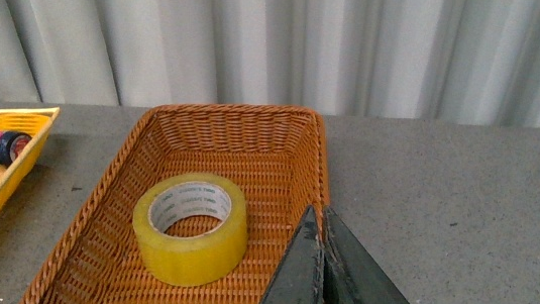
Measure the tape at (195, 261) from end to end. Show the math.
Actual size ≈ 10.1 cm
Edges: (136, 235), (246, 223)
Apparent size = √((246 − 136)² + (235 − 223)²) = 111 px
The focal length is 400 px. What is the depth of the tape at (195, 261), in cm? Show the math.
Depth = focal length × actual size ÷ apparent size = 400 × 10.1 ÷ 111 = 36.4 cm
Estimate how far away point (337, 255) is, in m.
0.08
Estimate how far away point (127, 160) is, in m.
0.48
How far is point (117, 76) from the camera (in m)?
0.69
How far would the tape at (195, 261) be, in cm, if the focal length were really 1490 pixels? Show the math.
Depth = focal length × actual size ÷ apparent size = 1490 × 10.1 ÷ 111 = 135.6 cm
